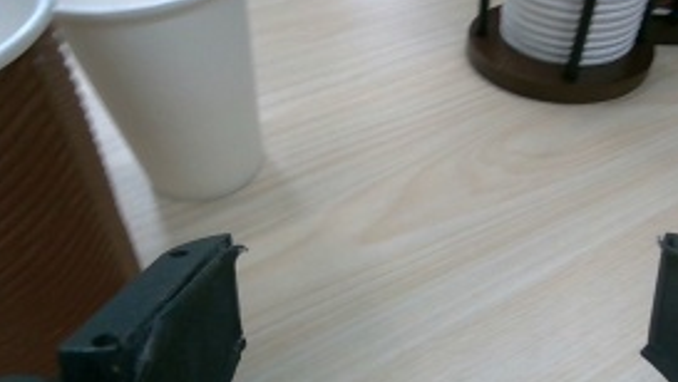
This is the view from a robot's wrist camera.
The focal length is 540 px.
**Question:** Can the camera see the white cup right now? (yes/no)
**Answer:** yes

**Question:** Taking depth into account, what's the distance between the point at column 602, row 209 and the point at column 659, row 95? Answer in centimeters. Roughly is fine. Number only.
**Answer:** 10

